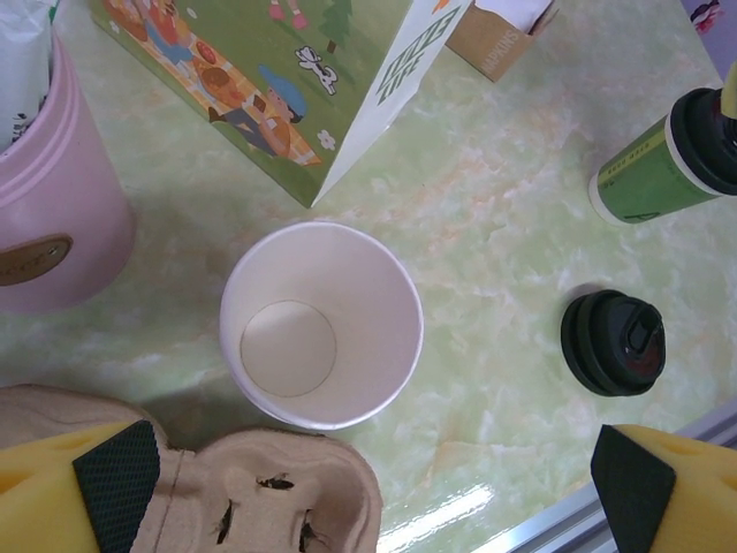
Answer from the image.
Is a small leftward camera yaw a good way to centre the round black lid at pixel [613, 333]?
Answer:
no
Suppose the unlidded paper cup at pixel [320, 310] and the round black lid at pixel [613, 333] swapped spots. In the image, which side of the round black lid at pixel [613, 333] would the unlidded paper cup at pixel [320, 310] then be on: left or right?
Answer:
right
